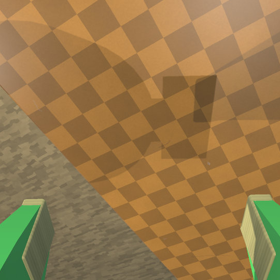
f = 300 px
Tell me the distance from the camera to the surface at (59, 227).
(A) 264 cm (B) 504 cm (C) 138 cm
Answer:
C
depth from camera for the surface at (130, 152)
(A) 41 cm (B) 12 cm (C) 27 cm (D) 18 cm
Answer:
D
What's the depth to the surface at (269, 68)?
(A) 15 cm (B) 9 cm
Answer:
A
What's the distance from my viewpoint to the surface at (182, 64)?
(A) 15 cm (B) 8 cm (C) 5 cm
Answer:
A
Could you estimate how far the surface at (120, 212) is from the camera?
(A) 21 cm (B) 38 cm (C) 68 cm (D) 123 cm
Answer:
A
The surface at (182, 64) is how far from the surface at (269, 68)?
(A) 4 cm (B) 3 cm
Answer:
A
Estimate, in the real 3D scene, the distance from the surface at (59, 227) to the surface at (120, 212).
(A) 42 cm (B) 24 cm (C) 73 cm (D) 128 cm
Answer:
D
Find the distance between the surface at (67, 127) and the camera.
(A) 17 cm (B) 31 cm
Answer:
A
